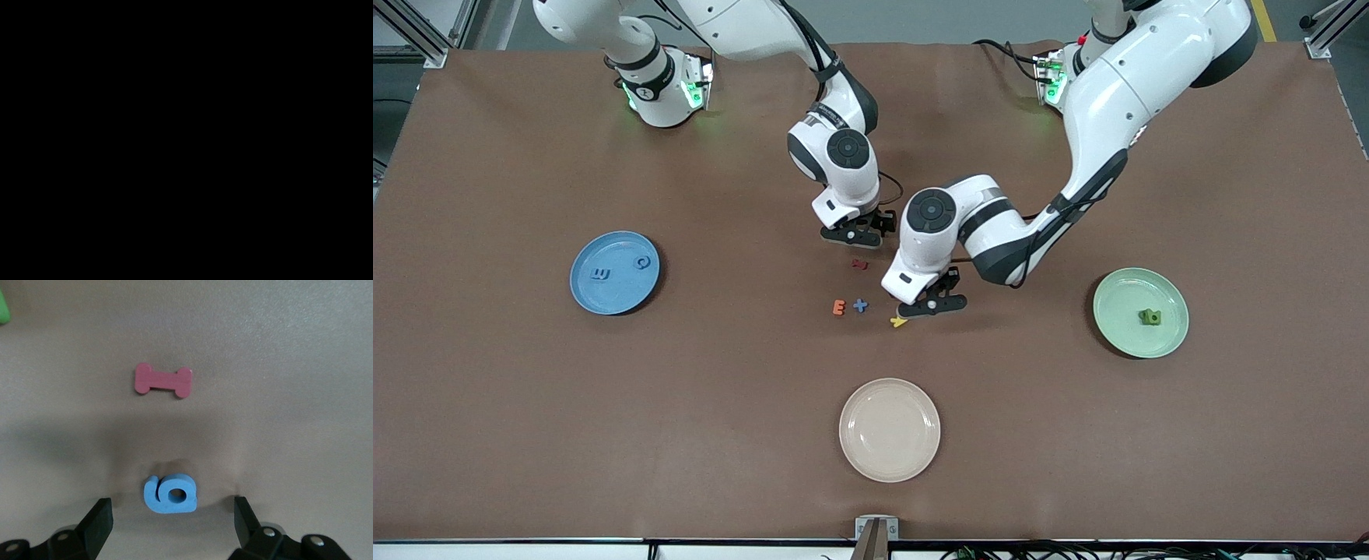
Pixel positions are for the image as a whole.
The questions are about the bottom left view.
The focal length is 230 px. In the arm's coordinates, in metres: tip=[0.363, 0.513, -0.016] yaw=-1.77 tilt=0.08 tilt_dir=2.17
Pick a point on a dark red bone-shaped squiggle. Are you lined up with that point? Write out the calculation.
Dark red bone-shaped squiggle: at (163, 379)
Spot straight below the gripper: (173, 503)
Error right in the image ≈ 0.000 m
Error up in the image ≈ 0.088 m
Image right, in the arm's axes = (cos(yaw), sin(yaw)) = (cos(-1.77), sin(-1.77)) = (-0.198, -0.980)
Image up, in the arm's axes = (-sin(yaw), cos(yaw)) = (0.980, -0.198)
Move = error right × image right + error up × image up = 0.000 × (-0.198, -0.980) + 0.088 × (0.980, -0.198) = (0.086, -0.017) m
New position = tip + move = (0.363, 0.513) + (0.086, -0.017) = (0.449, 0.496) m
Distance to move = √(0.086² + (-0.017)²) = 0.088 m
Lined up (within 0.02 m)? 0.088 ≥ 0.02, so no
